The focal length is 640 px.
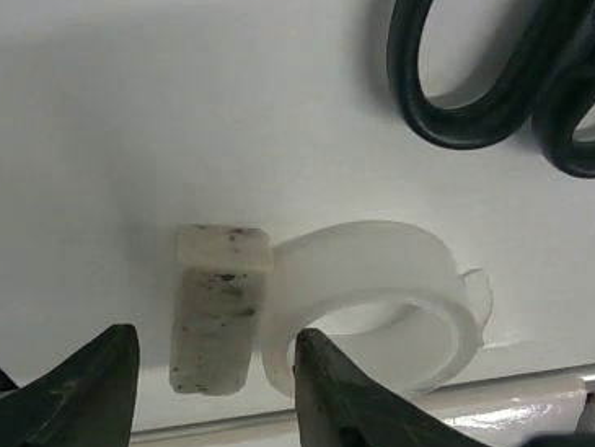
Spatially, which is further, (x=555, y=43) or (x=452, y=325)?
(x=452, y=325)

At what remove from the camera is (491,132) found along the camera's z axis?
0.382ft

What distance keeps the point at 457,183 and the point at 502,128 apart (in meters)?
0.024

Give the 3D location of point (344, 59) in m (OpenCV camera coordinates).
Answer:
(0.008, -0.029, 0.116)

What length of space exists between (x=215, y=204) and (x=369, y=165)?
1.30 inches

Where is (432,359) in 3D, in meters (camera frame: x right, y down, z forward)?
(0.034, 0.035, 0.163)

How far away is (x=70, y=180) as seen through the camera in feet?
0.420

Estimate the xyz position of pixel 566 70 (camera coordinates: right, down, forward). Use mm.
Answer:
(45, -25, 112)

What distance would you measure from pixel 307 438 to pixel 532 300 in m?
0.080

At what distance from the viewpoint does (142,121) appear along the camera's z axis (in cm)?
12.0

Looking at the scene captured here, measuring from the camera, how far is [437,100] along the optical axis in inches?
4.78

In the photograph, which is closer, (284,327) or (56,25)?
(56,25)

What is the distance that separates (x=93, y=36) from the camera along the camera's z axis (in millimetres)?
108

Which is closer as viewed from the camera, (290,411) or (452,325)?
(452,325)

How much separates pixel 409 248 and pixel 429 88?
0.037 metres

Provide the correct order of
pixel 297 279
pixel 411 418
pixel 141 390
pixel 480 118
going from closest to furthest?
pixel 411 418 → pixel 480 118 → pixel 297 279 → pixel 141 390

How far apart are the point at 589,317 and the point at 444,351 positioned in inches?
1.87

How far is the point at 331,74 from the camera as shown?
11.7 cm

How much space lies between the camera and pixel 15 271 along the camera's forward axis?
145 mm

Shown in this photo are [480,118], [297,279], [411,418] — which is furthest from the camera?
[297,279]

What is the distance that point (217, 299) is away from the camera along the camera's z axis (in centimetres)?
14.1

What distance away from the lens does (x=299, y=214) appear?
141mm

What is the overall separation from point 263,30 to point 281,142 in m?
0.024
